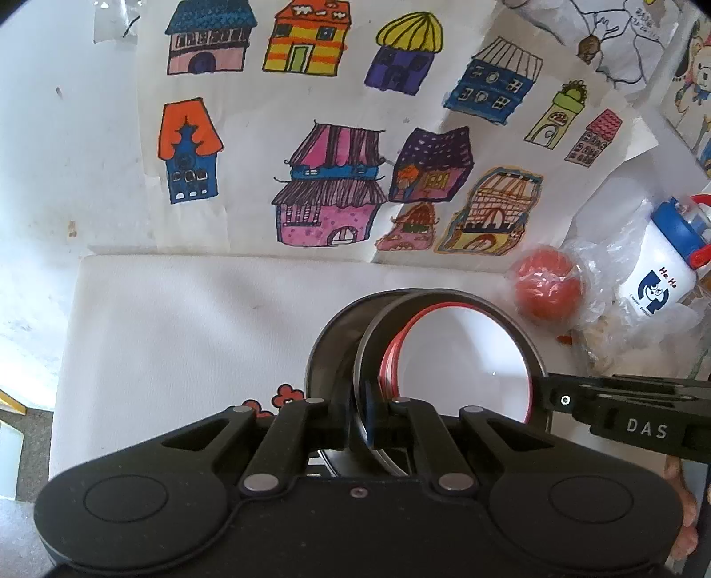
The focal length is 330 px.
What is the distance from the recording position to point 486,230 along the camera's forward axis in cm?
27.1

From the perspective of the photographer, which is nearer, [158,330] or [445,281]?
[158,330]

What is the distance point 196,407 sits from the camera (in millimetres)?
184

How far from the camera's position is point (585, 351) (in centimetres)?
27.5

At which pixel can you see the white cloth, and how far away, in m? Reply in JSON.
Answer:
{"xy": [177, 334], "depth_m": 0.206}

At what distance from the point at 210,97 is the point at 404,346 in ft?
0.569

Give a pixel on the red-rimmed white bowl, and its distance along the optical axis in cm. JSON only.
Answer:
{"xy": [462, 355], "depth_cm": 17.5}

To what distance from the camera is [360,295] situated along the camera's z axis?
26.4 cm

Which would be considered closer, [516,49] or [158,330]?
[516,49]

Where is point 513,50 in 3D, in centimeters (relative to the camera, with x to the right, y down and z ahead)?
(9.4, -15.4, 14.0)

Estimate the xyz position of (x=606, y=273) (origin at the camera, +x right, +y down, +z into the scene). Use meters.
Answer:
(0.249, -0.032, 0.265)

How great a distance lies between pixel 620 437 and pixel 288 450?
14.5 cm

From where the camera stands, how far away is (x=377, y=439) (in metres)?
0.103

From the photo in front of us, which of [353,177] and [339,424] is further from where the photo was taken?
[353,177]

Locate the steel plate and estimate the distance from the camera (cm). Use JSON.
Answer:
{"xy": [377, 338], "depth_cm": 15.8}

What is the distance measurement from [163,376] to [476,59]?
27.5 cm

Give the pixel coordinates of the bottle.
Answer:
[657, 284]

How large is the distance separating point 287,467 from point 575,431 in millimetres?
285

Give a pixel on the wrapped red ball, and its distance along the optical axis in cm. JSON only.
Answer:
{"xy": [546, 289], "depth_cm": 25.6}

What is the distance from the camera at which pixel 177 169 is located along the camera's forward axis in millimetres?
181

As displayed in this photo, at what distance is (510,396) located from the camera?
170 millimetres

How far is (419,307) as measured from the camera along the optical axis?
0.170 metres
